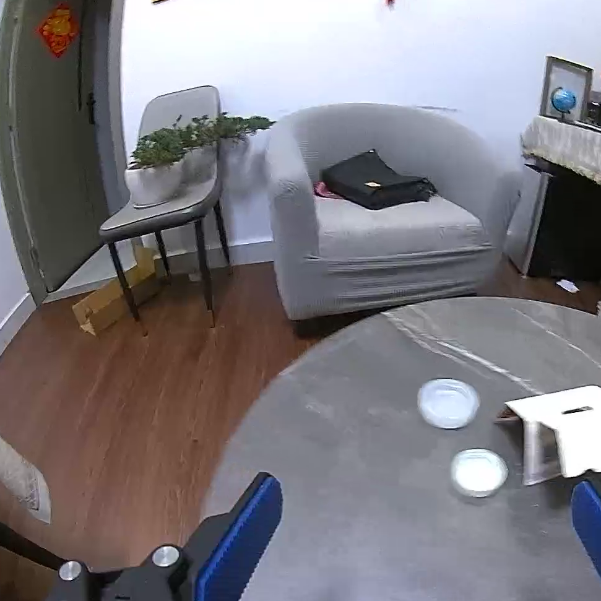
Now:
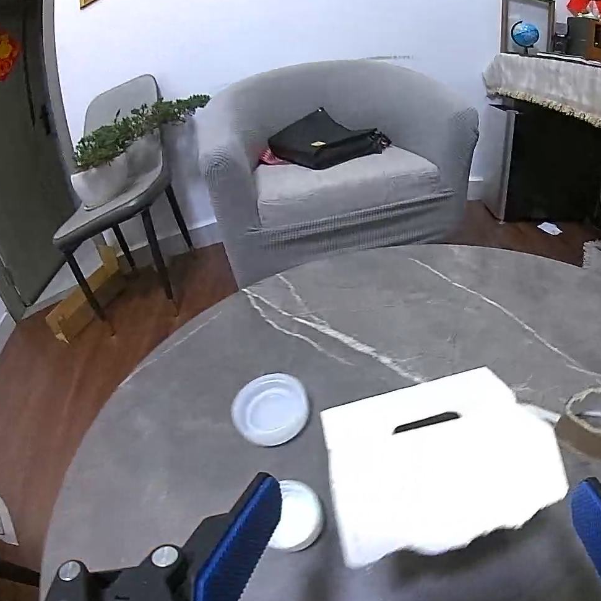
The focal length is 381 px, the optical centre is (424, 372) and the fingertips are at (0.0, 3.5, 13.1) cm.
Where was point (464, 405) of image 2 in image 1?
[593, 403]
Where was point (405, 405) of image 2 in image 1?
[558, 401]
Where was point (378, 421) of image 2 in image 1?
[548, 408]
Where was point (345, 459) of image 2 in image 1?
[546, 424]
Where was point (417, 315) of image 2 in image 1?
[528, 350]
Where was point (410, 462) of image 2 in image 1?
[578, 431]
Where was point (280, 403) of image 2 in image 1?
[453, 399]
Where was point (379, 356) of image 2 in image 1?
[510, 375]
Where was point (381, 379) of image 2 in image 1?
[516, 390]
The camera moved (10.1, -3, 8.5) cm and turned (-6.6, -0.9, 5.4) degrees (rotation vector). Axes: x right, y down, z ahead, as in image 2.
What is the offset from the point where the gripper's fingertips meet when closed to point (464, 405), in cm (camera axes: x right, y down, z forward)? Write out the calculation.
Same point in image 1: (593, 403)
Lens distortion: too large to triangulate
Estimated depth ≈ 14.7 cm
Right of the camera = (x - centre x) · depth / focal length = (464 - 424) · 14.7 / 381 = 1.5 cm
Down from the camera = (y - centre y) · depth / focal length = (405 - 372) · 14.7 / 381 = 1.3 cm
From the fingertips = (right, down, depth) - fingertips = (1.5, 1.3, 14.7) - (0.0, 3.5, 13.1) = (1.5, -2.2, 1.6) cm
If I closed now, would that point be between the fingertips? no
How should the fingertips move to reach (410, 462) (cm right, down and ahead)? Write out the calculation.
Same point in image 1: (578, 431)
Lens distortion: too large to triangulate
Estimated depth ≈ 11.8 cm
Right of the camera = (x - centre x) · depth / focal length = (410 - 424) · 11.8 / 381 = -0.4 cm
Down from the camera = (y - centre y) · depth / focal length = (462 - 372) · 11.8 / 381 = 2.8 cm
From the fingertips = (right, down, depth) - fingertips = (-0.4, 2.8, 11.8) - (0.0, 3.5, 13.1) = (-0.4, -0.7, -1.3) cm
If I closed now, would that point be between the fingertips? yes
